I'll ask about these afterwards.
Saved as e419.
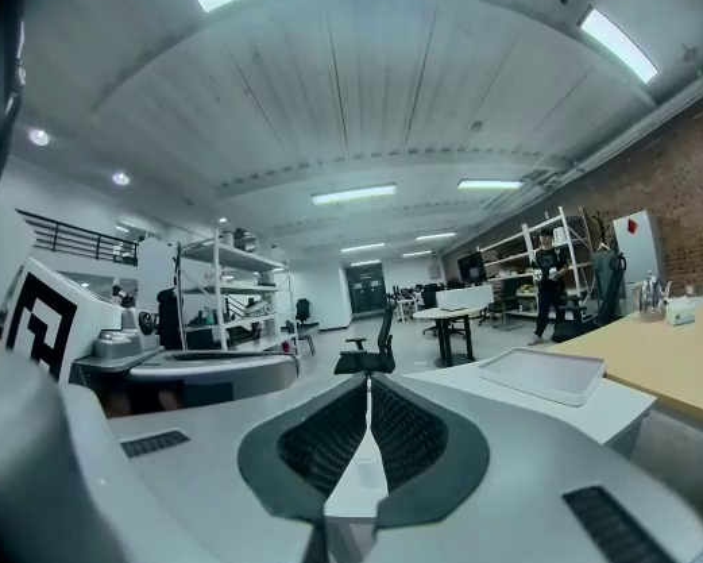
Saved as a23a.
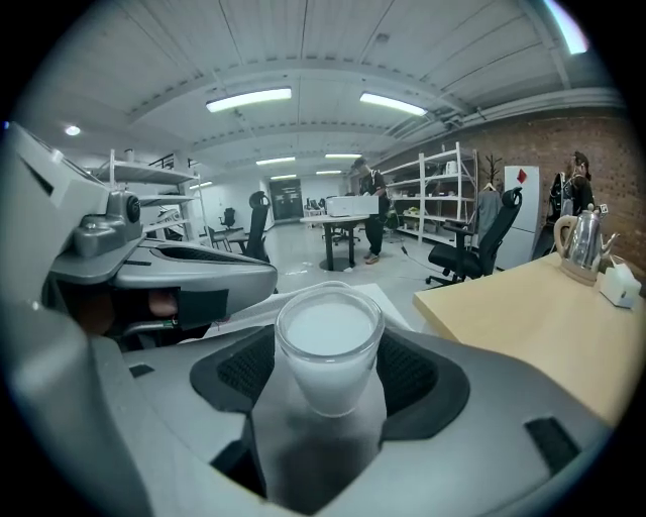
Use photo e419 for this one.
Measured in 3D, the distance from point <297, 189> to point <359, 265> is 3.93 metres.
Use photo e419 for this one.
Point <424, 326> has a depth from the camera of 5.33 metres.
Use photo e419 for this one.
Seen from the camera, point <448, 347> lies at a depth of 2.37 metres.
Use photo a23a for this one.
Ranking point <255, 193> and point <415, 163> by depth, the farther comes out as point <415, 163>.
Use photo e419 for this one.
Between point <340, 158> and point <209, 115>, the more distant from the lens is point <340, 158>.
